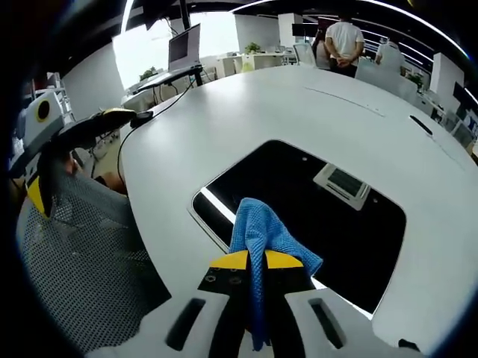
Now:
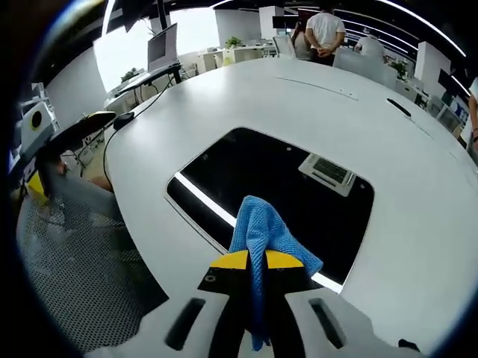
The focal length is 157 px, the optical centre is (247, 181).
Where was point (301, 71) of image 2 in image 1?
[322, 82]
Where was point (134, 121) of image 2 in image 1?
[152, 121]
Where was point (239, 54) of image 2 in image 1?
[258, 60]
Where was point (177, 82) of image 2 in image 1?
[198, 84]
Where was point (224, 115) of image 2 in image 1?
[246, 123]
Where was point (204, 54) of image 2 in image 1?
[223, 58]
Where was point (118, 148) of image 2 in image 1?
[134, 146]
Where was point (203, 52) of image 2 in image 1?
[222, 56]
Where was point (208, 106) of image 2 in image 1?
[230, 111]
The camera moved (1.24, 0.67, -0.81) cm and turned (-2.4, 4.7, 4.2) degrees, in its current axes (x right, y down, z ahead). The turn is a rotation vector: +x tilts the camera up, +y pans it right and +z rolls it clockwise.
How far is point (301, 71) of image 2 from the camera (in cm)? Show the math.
In image 1: (322, 82)
Lens distortion: too large to triangulate
Estimated depth ≈ 53.1 cm
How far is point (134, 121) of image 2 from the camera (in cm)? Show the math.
In image 1: (152, 121)
Lens distortion: too large to triangulate
Estimated depth ≈ 38.4 cm
